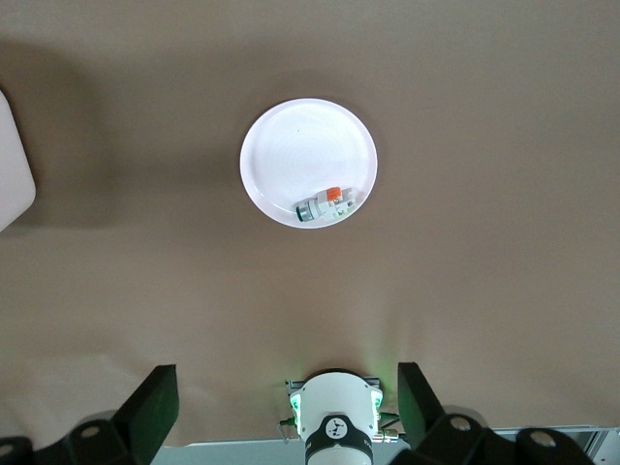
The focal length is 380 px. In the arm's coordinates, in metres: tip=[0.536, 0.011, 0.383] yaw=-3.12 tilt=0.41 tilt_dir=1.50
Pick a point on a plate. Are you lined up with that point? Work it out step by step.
Plate: pixel (308, 145)
Where the gripper would land: (311, 132)
Offset right in the image: about -0.005 m
Offset up in the image: about -0.018 m
Image right, in the arm's axes = (cos(yaw), sin(yaw)) = (cos(-3.12), sin(-3.12)) = (-1.000, -0.022)
Image up, in the arm's axes = (-sin(yaw), cos(yaw)) = (0.022, -1.000)
Move = offset right * image right + offset up * image up = -0.005 * (-1.000, -0.022) + (-0.018) * (0.022, -1.000) = (0.005, 0.018) m
New position = tip + move = (0.536, 0.011) + (0.005, 0.018) = (0.541, 0.029) m
Length of the move = sqrt(0.005^2 + 0.018^2) = 0.019 m
Lined up (within 0.02 m)? 0.019 < 0.02, so yes
